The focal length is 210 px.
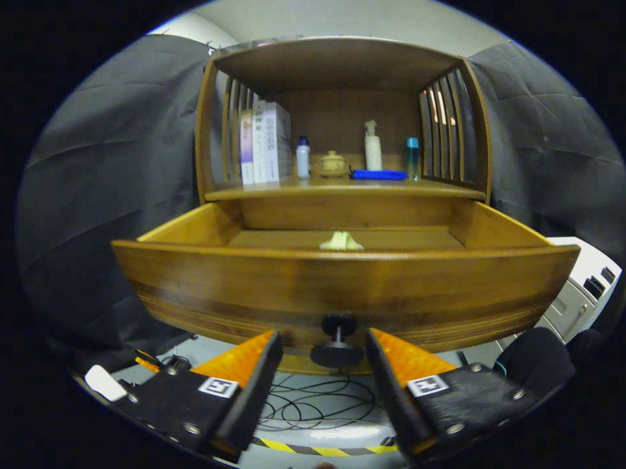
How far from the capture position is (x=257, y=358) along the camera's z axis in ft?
0.32

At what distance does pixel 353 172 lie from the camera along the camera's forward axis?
51.3cm

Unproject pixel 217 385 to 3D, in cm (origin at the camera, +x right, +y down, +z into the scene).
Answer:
(-4.1, 7.1, 6.0)

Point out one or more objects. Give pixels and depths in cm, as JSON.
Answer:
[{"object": "pulled-out brown wooden drawer", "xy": [345, 286], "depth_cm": 13.6}]

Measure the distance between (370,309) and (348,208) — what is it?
31.3 cm

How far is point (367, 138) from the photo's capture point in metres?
0.53

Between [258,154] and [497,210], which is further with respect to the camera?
[497,210]

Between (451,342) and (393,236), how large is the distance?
286mm

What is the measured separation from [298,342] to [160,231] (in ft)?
0.77

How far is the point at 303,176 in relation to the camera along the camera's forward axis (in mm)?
551

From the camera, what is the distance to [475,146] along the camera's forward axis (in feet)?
1.05

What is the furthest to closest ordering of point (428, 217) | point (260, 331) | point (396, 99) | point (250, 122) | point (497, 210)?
point (497, 210), point (396, 99), point (250, 122), point (428, 217), point (260, 331)

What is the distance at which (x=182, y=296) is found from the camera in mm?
172

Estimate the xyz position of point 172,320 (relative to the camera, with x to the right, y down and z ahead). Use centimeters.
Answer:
(-17.3, 11.7, 19.7)

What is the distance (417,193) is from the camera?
1.047 feet

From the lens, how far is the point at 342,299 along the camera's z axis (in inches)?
5.53

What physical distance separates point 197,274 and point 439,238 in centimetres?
42.6

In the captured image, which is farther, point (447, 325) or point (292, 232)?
point (292, 232)
